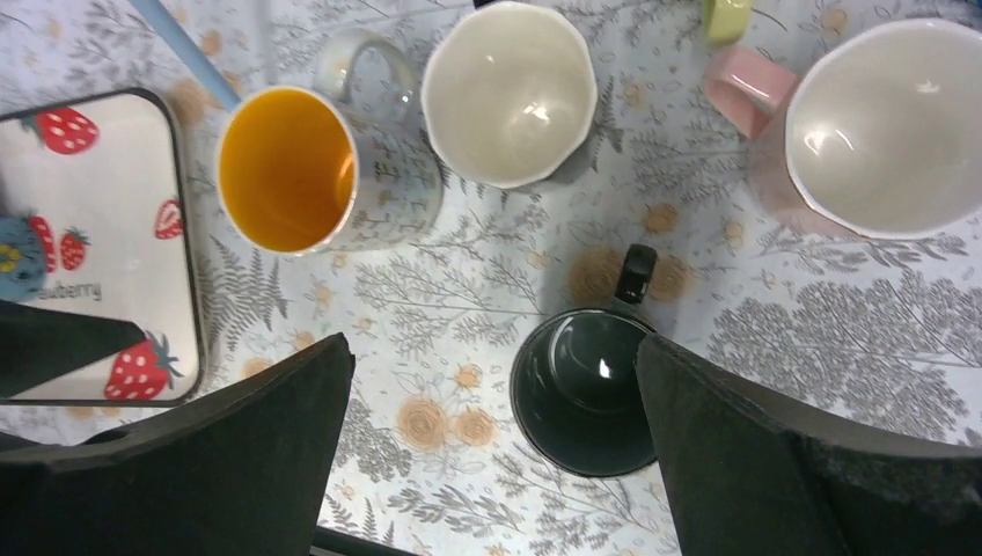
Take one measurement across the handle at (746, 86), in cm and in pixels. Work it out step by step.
Actual size: about 3.4 cm
Edge pixels: (713, 61), (775, 109)
Size in the image = sqrt((775 - 713)^2 + (109 - 61)^2) = 78 px
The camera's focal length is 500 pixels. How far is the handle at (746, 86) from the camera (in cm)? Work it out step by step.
Distance from the camera = focal length * actual size / size in the image = 500 * 3.4 / 78 = 21.8 cm
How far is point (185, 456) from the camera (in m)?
0.071
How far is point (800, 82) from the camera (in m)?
0.197
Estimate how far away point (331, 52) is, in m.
0.255
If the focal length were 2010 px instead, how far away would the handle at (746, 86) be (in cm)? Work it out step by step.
Distance from the camera = focal length * actual size / size in the image = 2010 * 3.4 / 78 = 87.6 cm
